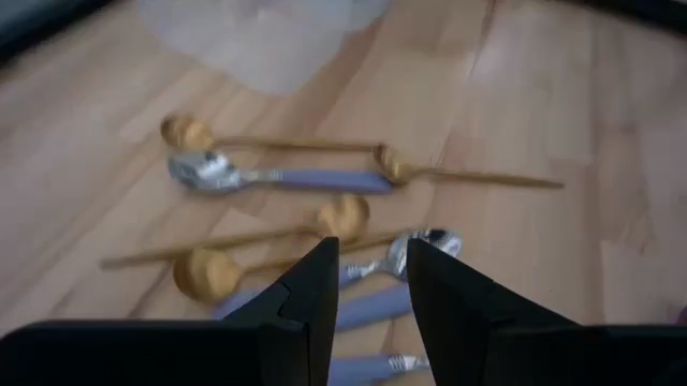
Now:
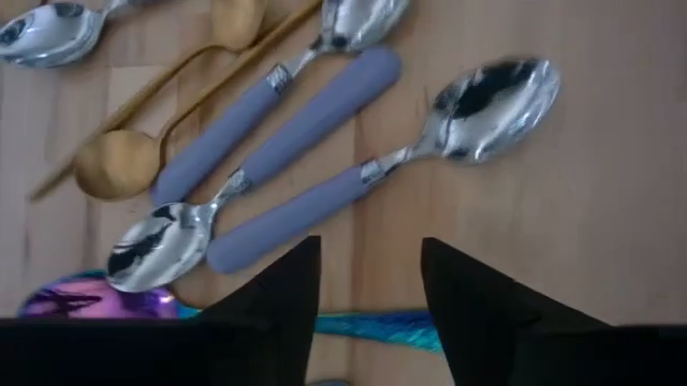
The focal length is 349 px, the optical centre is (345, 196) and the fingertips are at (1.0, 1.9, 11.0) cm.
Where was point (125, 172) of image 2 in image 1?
[219, 283]
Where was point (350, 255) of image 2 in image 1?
out of view
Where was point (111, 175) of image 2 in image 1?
[210, 280]
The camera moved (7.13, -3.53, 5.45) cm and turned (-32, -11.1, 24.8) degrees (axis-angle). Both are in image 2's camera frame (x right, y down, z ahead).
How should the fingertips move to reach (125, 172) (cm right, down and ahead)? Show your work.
Same point in image 1: (219, 283)
Lens distortion: small
Without the rotation = (219, 283) rotated by (32, 11.1, -24.8) degrees = (296, 118)
Shift in x = 296 − 125 = 171 px
Pixels from centre = 296 − 345 = -49 px
Depth = (focal length × move right − pixels from centre × move ahead) ÷ shift = (349 × 7.13 − (-49) × 5.45) ÷ 171 = (2488.37 − (-267.05)) ÷ 171 = 2755.42 ÷ 171 = 16.1 cm
Right of the camera ≈ -10.3 cm
Down from the camera ≈ -1.1 cm
From the fingertips = (right, down, depth) − fingertips = (-10.3, -1.1, 16.1) − (1.0, 1.9, 11.0) = (-11.3, -3.0, 5.1) cm
Between the fingers? no
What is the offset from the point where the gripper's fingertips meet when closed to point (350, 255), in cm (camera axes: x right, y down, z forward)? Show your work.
Same point in image 1: out of view, so can't triangulate
Estimated depth ≈ 16.1 cm
Right of the camera = (x − centre x) × depth ÷ focal length = (350 − 345) × 16.1 ÷ 349 = 0.2 cm
Down from the camera = (y − centre y) × depth ÷ focal length = (255 − 196) × 16.1 ÷ 349 = 2.7 cm
From the fingertips = (right, down, depth) − fingertips = (0.2, 2.7, 16.1) − (1.0, 1.9, 11.0) = (-0.8, 0.8, 5.1) cm
Between the fingers? no
